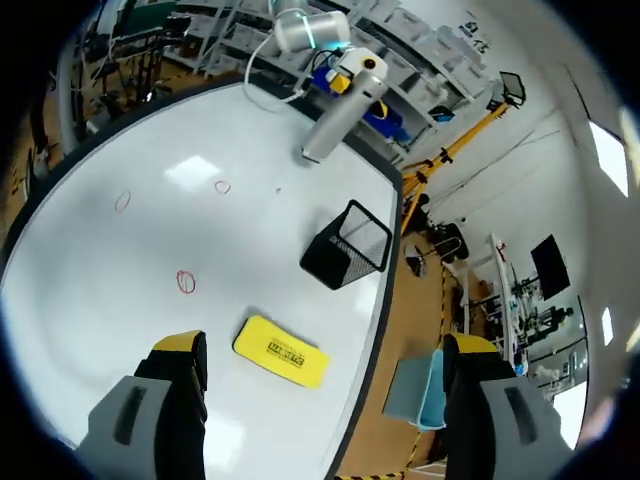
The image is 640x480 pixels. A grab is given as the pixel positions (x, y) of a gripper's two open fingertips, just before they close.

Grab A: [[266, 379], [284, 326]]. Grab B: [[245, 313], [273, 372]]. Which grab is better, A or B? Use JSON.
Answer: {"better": "A", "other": "finger_hits_object"}

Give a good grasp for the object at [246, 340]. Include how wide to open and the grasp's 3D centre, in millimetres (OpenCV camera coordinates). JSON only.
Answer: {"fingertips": [[266, 380], [291, 330]], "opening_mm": 71, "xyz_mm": [-55, 130, 221]}

